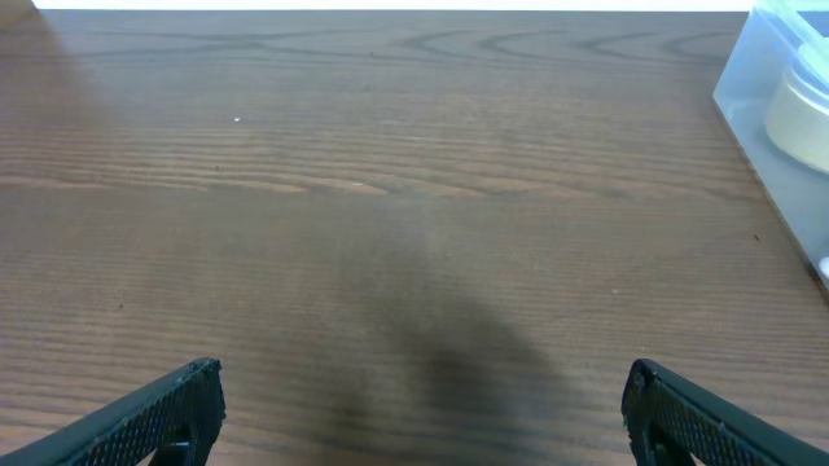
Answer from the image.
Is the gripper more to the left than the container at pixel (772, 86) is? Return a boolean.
True
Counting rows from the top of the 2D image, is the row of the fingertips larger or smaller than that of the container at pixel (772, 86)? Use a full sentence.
The row number is larger for the fingertips.
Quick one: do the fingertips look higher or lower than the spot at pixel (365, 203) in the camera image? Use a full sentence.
The fingertips are lower in the camera image.
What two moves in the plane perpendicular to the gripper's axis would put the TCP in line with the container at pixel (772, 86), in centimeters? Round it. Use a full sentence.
To center the container at pixel (772, 86) on the tool axis, the gripper moves 28 centimeters to the right and 3 centimeters up.
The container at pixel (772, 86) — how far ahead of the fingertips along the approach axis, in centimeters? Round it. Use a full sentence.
Along the tool axis, the container at pixel (772, 86) sits beyond the tool tip by 28 centimeters.
